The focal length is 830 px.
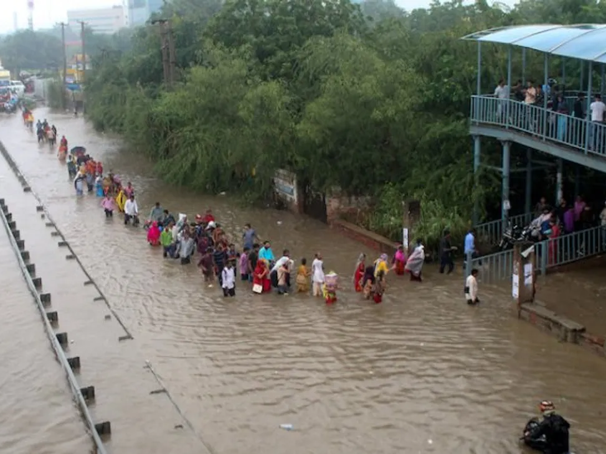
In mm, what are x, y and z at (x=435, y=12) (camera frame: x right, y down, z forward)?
(7361, -12007, 46576)

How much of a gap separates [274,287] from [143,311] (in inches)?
117

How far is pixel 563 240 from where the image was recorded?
18644 millimetres

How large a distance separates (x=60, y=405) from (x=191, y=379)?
2076mm

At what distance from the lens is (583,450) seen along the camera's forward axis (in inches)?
428

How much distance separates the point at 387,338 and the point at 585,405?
12.9 feet

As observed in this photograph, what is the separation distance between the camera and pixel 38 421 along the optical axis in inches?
484

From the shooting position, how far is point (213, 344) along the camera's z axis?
15.0m

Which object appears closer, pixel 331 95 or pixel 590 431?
pixel 590 431

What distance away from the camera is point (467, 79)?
23440 mm

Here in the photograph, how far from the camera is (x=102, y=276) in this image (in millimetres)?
20210

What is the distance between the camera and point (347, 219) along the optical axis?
80.2 feet

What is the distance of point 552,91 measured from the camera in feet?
67.9

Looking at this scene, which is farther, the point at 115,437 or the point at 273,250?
the point at 273,250

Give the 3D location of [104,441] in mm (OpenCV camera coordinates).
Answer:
(-2719, 2945, 11293)

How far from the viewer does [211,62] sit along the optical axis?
32.9 m

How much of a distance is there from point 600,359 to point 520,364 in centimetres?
128

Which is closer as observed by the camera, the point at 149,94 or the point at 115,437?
the point at 115,437

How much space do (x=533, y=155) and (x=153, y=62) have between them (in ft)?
94.2

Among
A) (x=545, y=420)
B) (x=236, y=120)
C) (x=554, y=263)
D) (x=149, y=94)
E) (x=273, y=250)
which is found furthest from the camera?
(x=149, y=94)

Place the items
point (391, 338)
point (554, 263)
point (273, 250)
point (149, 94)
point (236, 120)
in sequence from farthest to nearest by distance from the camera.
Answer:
1. point (149, 94)
2. point (236, 120)
3. point (273, 250)
4. point (554, 263)
5. point (391, 338)

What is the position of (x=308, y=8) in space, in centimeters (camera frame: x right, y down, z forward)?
(23, -917, 3480)

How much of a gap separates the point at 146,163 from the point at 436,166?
65.2 ft
